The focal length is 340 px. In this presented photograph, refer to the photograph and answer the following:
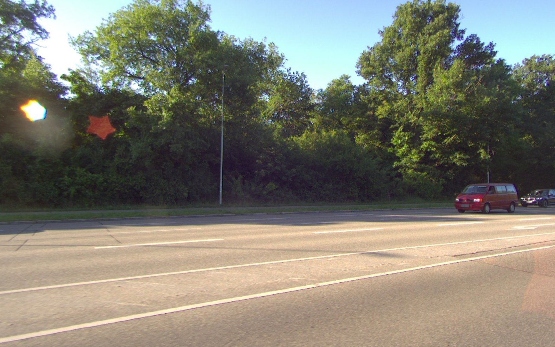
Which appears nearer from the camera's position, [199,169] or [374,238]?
[374,238]

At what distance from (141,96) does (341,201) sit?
16764 mm

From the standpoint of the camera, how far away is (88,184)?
21591 millimetres

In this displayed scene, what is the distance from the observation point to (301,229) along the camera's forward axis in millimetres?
10438

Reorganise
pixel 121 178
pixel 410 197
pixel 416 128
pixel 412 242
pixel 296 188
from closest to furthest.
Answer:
1. pixel 412 242
2. pixel 121 178
3. pixel 296 188
4. pixel 410 197
5. pixel 416 128

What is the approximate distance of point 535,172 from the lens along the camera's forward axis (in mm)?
48897

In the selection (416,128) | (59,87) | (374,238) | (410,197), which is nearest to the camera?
(374,238)

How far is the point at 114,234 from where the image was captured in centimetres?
936

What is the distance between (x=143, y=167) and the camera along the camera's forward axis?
23.7 meters

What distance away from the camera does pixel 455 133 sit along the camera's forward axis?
3693cm

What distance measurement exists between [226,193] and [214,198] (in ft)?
3.00

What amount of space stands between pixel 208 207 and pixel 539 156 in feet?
158

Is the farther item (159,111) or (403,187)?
(403,187)

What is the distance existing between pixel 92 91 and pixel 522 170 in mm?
56436

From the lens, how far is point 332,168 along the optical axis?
32.4 m

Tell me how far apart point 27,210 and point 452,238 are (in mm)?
17967

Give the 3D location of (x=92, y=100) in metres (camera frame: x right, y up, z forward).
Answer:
(-13.81, 5.25, 25.52)

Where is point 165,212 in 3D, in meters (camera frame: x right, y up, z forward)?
(-6.10, -2.06, 18.52)

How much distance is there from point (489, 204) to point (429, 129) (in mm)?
17778

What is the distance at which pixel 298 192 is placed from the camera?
29764 millimetres

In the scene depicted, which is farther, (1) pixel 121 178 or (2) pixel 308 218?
(1) pixel 121 178

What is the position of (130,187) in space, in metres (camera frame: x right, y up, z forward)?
(-9.90, -0.91, 22.93)

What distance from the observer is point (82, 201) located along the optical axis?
21.1 metres
